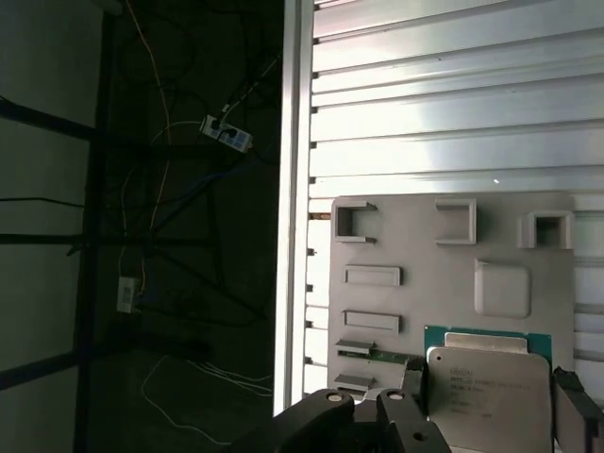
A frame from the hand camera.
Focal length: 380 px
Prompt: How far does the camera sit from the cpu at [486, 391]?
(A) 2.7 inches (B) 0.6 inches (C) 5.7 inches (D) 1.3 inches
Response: (C) 5.7 inches

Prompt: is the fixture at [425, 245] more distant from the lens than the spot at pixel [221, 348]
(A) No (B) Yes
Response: (A) No

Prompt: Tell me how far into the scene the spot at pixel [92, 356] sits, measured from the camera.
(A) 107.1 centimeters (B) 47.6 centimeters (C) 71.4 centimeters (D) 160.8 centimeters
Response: (D) 160.8 centimeters

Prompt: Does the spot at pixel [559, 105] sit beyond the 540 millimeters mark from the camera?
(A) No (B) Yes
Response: (A) No

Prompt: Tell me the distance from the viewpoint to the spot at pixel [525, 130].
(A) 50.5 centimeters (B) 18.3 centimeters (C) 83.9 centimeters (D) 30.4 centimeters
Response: (D) 30.4 centimeters

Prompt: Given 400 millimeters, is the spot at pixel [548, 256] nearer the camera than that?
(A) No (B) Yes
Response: (B) Yes

